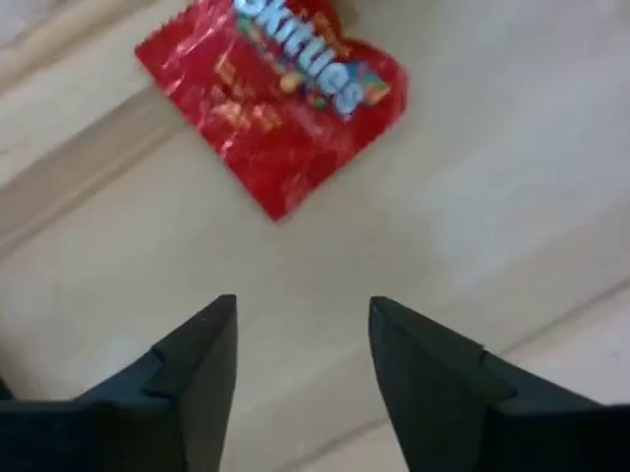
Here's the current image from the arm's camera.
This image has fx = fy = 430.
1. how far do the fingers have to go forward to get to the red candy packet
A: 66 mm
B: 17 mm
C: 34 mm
A
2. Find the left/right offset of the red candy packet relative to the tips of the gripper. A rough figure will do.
left by 3 mm
